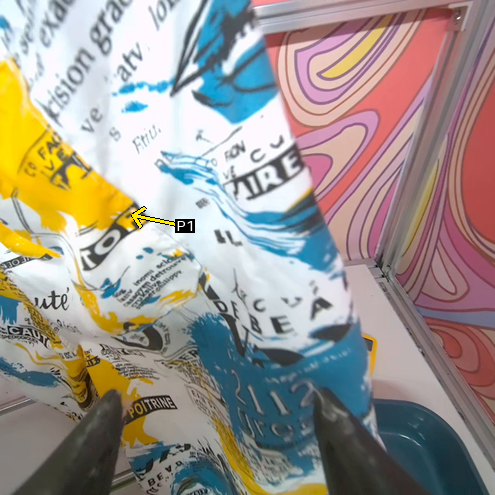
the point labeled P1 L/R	Left
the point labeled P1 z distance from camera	10.7cm
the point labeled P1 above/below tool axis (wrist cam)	5.0cm up
